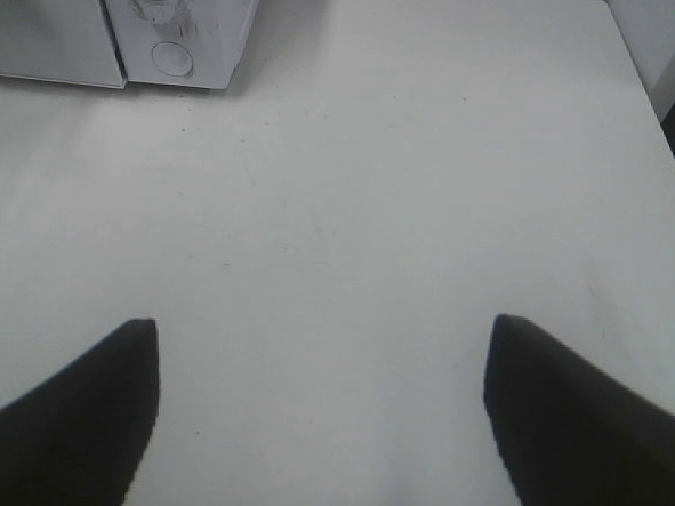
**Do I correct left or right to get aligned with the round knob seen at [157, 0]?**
The answer is left.

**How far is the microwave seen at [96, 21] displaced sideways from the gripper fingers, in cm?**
It comes to 18.1 centimeters to the left.

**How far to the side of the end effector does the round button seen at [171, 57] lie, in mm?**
Looks like 124 millimeters to the left.

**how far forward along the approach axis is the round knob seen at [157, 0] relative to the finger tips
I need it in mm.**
370 millimeters forward.

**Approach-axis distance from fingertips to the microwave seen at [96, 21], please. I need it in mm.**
I'd say 407 millimeters.

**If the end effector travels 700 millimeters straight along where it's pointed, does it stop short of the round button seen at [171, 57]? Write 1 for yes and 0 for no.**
0

